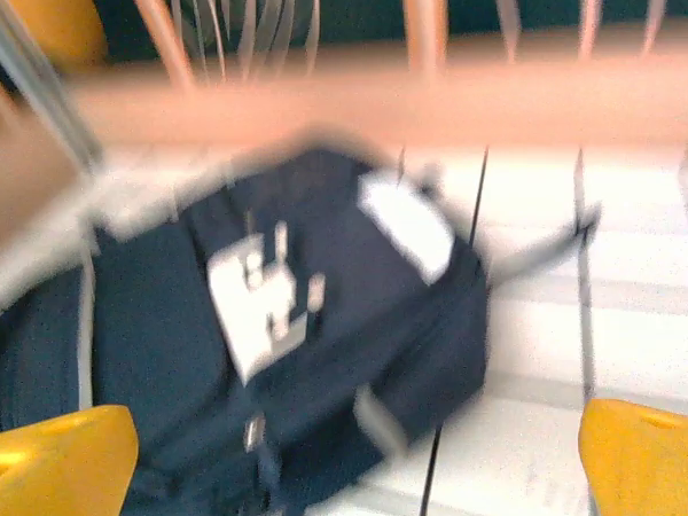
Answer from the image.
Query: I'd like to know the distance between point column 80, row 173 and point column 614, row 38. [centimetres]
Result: approx. 81.4 cm
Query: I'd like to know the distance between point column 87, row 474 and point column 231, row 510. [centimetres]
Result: approx. 23.5 cm
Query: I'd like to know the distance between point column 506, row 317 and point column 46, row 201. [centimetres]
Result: approx. 73.9 cm
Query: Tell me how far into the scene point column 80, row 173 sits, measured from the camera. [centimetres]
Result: approx. 79.4 cm
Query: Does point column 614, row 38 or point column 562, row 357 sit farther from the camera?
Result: point column 614, row 38
